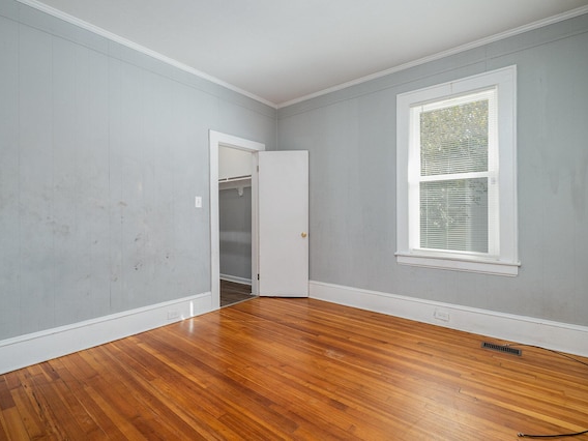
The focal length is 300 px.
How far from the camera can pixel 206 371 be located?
2332 millimetres

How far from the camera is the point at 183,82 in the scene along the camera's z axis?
11.7 feet

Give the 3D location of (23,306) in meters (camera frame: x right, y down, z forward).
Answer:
(-2.15, 0.69, 2.42)

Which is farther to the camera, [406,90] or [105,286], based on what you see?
[406,90]

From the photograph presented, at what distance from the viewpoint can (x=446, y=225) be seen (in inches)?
131

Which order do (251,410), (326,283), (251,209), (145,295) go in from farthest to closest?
(251,209), (326,283), (145,295), (251,410)

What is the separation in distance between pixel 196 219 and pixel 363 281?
224cm

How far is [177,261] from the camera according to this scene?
350cm

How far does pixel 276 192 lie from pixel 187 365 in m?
2.65

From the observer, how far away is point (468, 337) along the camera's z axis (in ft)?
9.69

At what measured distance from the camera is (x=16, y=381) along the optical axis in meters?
2.20

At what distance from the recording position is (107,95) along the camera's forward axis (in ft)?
9.55

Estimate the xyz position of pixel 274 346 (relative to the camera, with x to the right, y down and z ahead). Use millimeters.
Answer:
(-175, 1148, 2781)

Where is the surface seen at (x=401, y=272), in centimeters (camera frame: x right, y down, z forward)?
(126, 62, 359)

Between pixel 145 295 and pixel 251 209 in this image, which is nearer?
pixel 145 295

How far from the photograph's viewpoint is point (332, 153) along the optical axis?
13.9ft

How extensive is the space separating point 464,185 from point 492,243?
64 cm

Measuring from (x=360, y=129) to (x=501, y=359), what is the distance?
2.85 metres

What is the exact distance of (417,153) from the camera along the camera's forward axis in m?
3.51

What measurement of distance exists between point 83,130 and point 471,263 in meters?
3.92

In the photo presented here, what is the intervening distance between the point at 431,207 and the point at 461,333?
1.34 m

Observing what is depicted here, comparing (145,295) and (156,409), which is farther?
(145,295)

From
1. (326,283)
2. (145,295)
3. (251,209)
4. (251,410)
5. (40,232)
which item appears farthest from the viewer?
(251,209)
